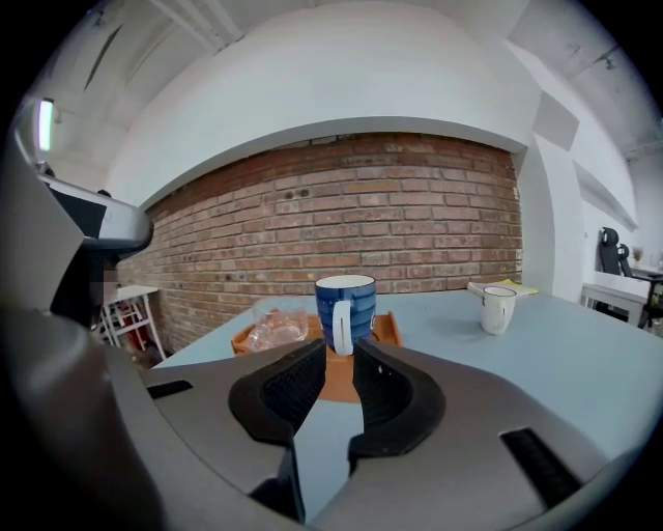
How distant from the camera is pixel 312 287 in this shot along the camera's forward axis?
25.61 inches

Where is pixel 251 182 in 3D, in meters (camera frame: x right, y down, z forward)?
(-0.413, -0.395, 0.629)

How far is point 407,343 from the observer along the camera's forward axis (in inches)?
11.42

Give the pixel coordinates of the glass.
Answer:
[276, 326]

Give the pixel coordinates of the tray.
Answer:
(386, 331)

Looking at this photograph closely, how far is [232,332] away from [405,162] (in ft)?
2.731

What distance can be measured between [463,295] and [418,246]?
10.33 inches

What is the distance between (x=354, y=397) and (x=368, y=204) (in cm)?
58.9

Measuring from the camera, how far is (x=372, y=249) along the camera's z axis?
0.601 meters

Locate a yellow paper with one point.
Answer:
[512, 283]

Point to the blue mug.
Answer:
(346,310)

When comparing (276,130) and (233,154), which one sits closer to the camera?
(276,130)

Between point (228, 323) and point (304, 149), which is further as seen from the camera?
point (304, 149)

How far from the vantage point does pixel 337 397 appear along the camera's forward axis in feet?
0.573

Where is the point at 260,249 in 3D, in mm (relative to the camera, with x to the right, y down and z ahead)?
(-354, -75, 661)

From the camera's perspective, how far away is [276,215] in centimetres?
63.3

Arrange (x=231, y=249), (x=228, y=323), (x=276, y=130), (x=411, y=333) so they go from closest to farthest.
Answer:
(x=411, y=333), (x=228, y=323), (x=276, y=130), (x=231, y=249)

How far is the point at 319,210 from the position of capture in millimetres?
608

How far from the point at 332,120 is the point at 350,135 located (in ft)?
0.473

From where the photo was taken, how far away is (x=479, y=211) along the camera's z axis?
1.704 ft

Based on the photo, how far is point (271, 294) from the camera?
2.230ft

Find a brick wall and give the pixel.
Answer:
(413, 218)

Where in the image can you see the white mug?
(499, 308)
